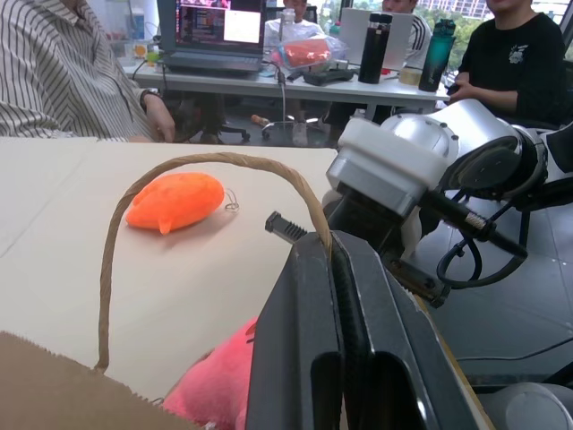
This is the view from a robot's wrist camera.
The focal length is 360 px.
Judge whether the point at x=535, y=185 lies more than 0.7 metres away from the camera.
no

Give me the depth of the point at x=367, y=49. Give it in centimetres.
103.7 centimetres from the camera.

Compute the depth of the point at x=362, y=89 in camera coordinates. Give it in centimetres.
103.1 centimetres or so.

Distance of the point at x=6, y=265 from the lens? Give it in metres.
Roughly 0.342 metres from the viewpoint.

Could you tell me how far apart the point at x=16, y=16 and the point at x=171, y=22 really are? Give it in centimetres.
They're about 42.2 centimetres apart.

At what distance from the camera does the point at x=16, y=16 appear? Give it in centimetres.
The point at x=16, y=16 sits about 72.5 centimetres away.

